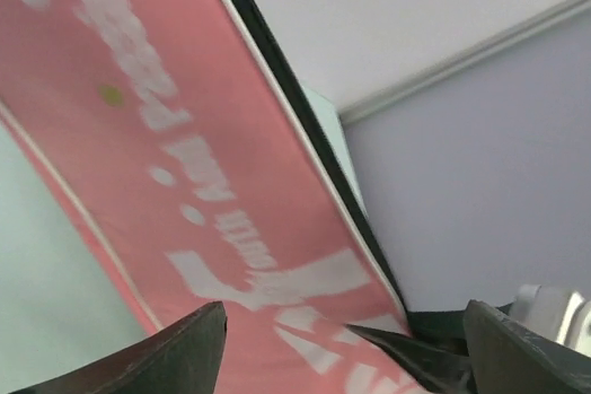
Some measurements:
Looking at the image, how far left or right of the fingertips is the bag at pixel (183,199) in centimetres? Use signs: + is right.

-10.0

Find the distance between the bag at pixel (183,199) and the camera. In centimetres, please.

27.7

